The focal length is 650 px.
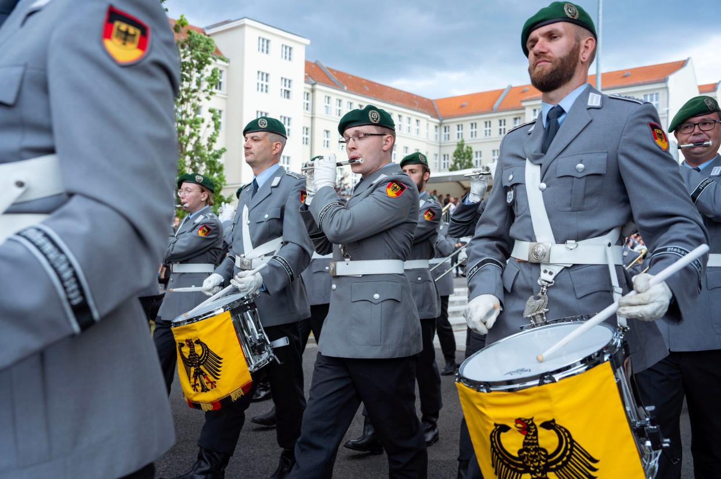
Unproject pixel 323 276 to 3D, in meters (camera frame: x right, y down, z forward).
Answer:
(-0.41, 0.40, 7.00)

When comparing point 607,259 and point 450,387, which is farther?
point 450,387

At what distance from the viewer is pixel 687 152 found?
13.4 ft

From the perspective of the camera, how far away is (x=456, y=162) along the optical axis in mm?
57375

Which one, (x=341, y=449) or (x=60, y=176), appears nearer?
(x=60, y=176)

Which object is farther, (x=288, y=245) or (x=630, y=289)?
(x=288, y=245)

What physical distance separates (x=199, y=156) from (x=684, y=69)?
51.8 metres

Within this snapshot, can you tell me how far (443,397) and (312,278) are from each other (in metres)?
1.85

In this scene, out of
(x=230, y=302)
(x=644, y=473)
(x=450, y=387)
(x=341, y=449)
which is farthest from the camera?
(x=450, y=387)

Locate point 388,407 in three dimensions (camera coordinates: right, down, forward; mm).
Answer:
(149, 890, 3416)

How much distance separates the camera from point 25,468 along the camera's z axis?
116cm

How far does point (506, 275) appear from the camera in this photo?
2.73 meters

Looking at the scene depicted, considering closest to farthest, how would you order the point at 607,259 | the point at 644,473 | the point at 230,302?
the point at 644,473 → the point at 607,259 → the point at 230,302

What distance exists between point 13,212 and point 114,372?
362 mm

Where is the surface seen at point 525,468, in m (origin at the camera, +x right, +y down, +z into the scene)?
(0.48, 0.67, 1.89)

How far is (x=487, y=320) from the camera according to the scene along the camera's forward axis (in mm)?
2553

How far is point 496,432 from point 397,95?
72.6 meters

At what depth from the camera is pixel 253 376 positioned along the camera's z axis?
420cm

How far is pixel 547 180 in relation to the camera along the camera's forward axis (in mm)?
2617

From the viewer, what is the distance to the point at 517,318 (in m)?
2.64

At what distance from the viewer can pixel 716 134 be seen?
4016 millimetres

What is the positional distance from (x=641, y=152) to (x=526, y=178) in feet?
1.47

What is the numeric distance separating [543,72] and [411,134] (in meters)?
67.0
